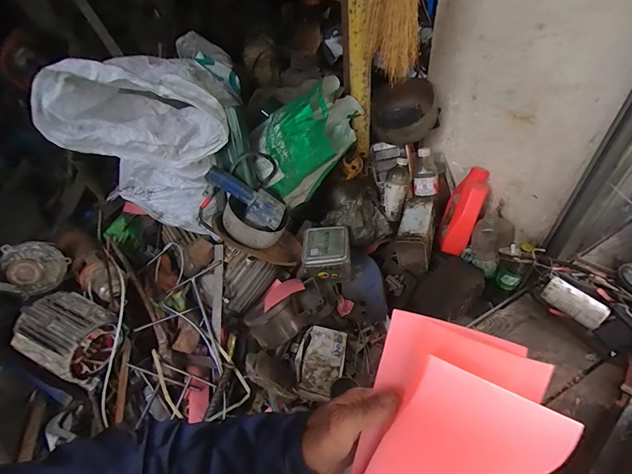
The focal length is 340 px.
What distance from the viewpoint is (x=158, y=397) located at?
32.74 inches

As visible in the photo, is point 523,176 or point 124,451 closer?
point 124,451

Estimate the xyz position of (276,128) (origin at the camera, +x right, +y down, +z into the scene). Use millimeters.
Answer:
(-96, -261, 811)

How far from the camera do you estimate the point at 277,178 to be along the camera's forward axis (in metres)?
0.88

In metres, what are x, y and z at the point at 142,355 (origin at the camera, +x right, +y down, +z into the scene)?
(-0.470, 0.321, 0.913)

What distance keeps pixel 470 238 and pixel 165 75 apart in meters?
0.84

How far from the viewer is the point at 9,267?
949 mm

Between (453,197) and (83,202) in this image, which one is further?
(83,202)

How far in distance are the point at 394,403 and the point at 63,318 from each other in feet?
2.81

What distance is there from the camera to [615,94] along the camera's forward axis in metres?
0.58

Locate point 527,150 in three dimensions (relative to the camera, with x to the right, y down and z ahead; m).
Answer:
(0.477, -0.195, 0.761)

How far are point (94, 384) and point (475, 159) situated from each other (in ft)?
3.80

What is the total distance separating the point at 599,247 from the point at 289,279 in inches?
27.45

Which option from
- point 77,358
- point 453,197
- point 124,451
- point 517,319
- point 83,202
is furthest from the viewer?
point 83,202

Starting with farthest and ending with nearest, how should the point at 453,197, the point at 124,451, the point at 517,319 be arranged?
the point at 453,197 → the point at 517,319 → the point at 124,451

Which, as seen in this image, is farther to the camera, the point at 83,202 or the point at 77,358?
the point at 83,202

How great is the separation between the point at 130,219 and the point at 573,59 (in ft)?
4.00

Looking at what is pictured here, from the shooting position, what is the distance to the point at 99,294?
86.6 cm

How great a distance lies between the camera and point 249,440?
0.34 meters

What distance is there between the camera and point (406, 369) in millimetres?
318

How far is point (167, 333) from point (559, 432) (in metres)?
0.85

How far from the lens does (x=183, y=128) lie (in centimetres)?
81.9

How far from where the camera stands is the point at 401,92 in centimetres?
96.0
